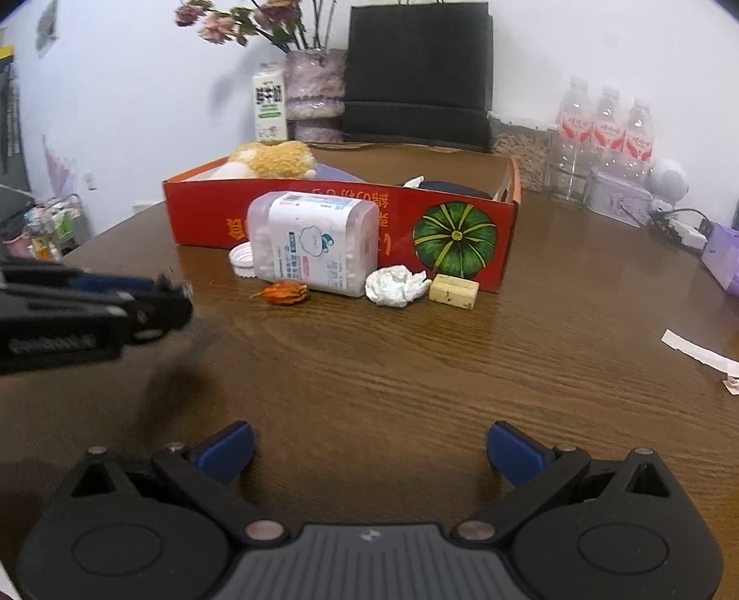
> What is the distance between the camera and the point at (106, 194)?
122.9 centimeters
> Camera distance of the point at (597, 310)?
24.5 centimeters
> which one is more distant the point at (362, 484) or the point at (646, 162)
the point at (646, 162)
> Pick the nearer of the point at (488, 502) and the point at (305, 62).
the point at (488, 502)
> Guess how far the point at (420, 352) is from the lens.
20.5 centimeters
